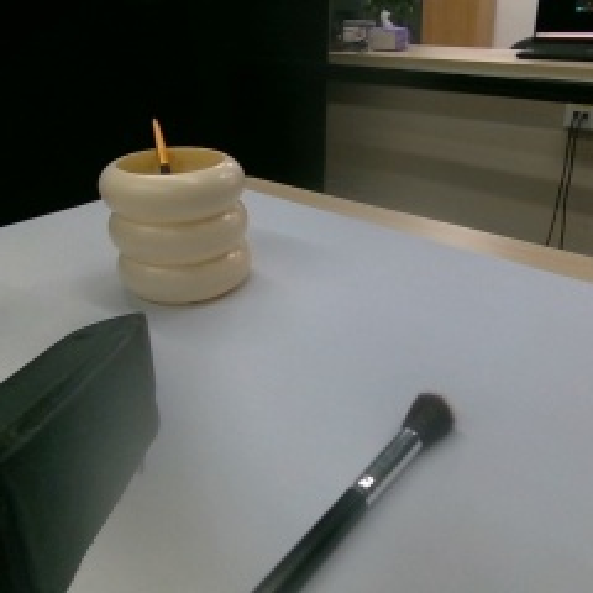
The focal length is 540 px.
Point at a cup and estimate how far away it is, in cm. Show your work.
Location: (176, 223)
Endpoints: (109, 233), (247, 218)
Apparent size = sqrt((247 - 109)^2 + (233 - 218)^2) = 139 px
True size: about 9.8 cm
Depth = focal length * true size / apparent size = 540 * 9.8 / 139 = 38.1 cm
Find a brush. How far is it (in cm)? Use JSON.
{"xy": [366, 487], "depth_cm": 24.1}
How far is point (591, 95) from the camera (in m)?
1.05
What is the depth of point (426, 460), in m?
0.27
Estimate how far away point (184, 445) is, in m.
0.28
